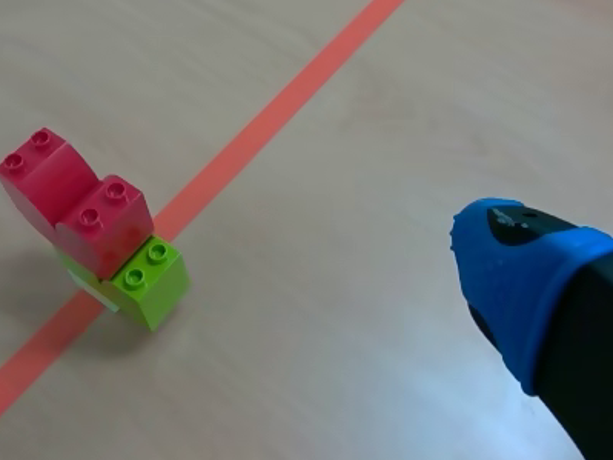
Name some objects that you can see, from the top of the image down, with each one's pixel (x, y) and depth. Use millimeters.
red toy brick: [102, 231]; 258 mm
green toy brick: [80, 276]; 319 mm
green toy brick: [149, 285]; 284 mm

